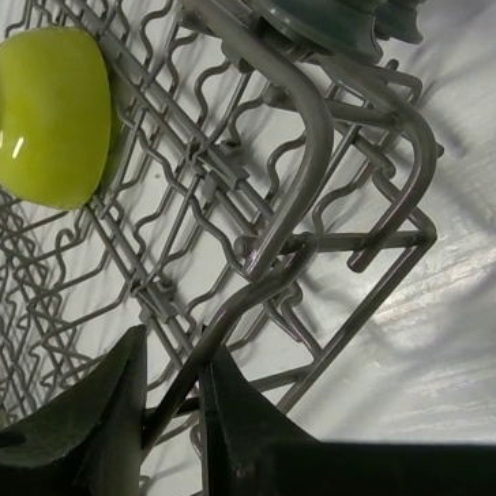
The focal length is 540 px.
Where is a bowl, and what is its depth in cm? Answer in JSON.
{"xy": [36, 104], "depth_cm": 28.3}
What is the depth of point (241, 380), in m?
0.104
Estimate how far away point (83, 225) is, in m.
0.352
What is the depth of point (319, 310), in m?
0.202
